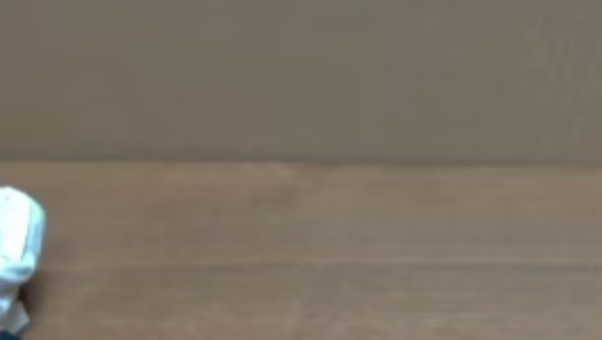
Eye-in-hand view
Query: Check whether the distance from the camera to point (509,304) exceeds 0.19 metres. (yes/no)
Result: Yes
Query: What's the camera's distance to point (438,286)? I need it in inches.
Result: 17.6 inches
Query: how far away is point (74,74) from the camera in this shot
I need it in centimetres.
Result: 62.7 centimetres
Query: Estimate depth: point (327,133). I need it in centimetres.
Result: 62.6 centimetres
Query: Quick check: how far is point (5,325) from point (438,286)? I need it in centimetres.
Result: 24.5 centimetres
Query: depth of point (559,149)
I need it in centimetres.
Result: 60.9 centimetres
